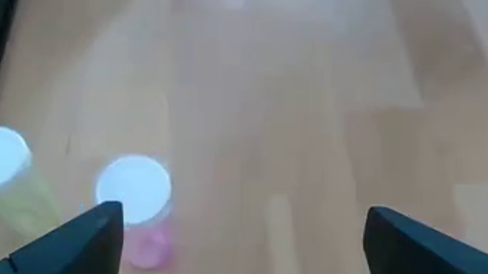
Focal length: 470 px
Prompt: Name the horizontal side of the gripper, as seen in the picture, where the pink bottle at (132, 183) is.
a: left b: right
Response: a

Prompt: Does a forward move of 3 centimeters take the gripper's fingertips past the pink bottle at (132, 183)?
a: Yes b: No
Response: b

